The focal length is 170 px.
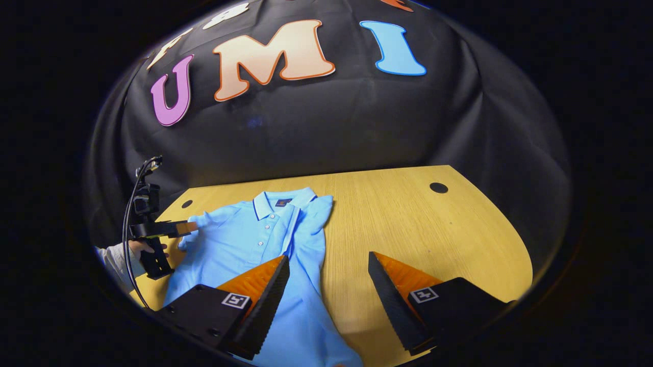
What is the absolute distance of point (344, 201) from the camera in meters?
0.384

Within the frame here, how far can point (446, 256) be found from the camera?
19.8cm

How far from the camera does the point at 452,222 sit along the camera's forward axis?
0.259m

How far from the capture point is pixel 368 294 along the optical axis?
6.97 inches

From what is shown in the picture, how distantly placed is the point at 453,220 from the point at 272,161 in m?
0.520

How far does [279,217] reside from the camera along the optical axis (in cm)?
33.7

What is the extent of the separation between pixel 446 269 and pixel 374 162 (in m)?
0.400

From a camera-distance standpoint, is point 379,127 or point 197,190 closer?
point 379,127

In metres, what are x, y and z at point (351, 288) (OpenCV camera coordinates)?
(0.035, 0.165, 0.191)

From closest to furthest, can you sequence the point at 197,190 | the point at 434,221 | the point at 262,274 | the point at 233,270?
the point at 262,274 < the point at 233,270 < the point at 434,221 < the point at 197,190

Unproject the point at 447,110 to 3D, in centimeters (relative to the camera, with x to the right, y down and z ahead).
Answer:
(40.9, -29.9, 38.1)

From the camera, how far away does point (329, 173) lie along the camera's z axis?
0.517 meters

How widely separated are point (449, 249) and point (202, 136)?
2.395 feet

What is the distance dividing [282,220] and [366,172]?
1.017ft

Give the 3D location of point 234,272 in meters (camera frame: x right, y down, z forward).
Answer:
(-0.165, 0.173, 0.218)

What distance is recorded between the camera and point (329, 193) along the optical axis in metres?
0.419

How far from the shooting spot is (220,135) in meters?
0.411

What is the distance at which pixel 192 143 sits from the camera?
1.297 ft

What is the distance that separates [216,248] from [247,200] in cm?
19.9

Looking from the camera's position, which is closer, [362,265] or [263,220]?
[362,265]

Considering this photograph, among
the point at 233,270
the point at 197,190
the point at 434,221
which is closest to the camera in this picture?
the point at 233,270

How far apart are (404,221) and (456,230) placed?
0.390ft

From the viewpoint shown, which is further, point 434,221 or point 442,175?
point 442,175
